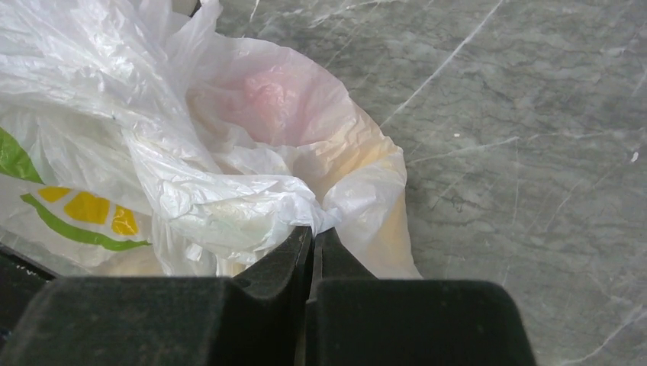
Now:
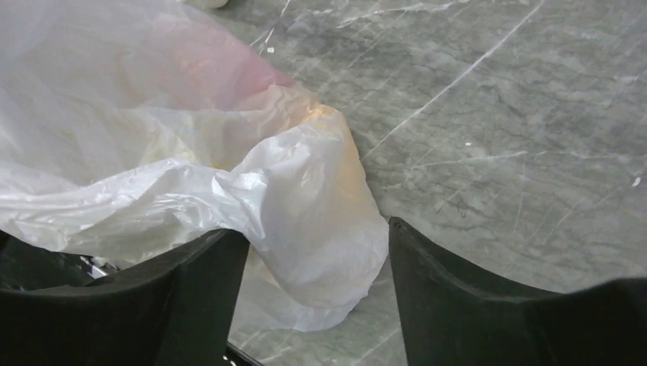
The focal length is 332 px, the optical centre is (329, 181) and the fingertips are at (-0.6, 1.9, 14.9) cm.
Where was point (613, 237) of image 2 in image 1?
[616, 217]
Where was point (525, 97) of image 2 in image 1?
[510, 80]
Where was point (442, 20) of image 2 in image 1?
[417, 9]
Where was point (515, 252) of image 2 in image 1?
[516, 242]
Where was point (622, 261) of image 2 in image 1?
[628, 241]
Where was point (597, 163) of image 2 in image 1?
[591, 142]
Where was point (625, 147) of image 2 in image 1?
[619, 122]
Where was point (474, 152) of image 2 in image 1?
[464, 142]
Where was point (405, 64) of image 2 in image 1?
[383, 58]
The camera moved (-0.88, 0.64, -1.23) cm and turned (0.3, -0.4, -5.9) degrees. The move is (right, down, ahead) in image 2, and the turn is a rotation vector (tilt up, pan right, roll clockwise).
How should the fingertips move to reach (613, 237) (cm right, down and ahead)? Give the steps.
Same point in image 1: (616, 217)
Lens distortion: small
With the camera's turn undone = (616, 217) rotated by (-0.3, 0.4, 5.9) degrees = (615, 249)
Shift in y = 249 − 237 = 12 px
Pixels from centre = 249 − 181 = 68 px
Depth = (focal length × move down − pixels from centre × move ahead) ÷ shift = (332 × 0.64 − 68 × (-1.23)) ÷ 12 = (212.48 − (-83.64)) ÷ 12 = 296.12 ÷ 12 = 24.7 cm
Right of the camera ≈ 21.4 cm
Down from the camera ≈ 4.2 cm
Offset = (right, down, depth) − fingertips = (21.4, 4.2, 24.7) − (-0.6, 1.9, 14.9) = (22.0, 2.3, 9.8) cm
Between the fingers? no
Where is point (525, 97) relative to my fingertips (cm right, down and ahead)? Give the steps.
Same point in image 1: (510, 80)
Lens distortion: small
With the camera's turn undone = (510, 80) rotated by (-0.3, 0.4, 5.9) degrees = (522, 101)
Shift in y = 101 − 97 = 4 px, too small to triangulate
Depth by eye ≈ 27.7 cm
Right of the camera ≈ 16.5 cm
Down from the camera ≈ -7.1 cm
Offset = (right, down, depth) − fingertips = (16.5, -7.1, 27.7) − (-0.6, 1.9, 14.9) = (17.1, -9.0, 12.8) cm
Between the fingers? no
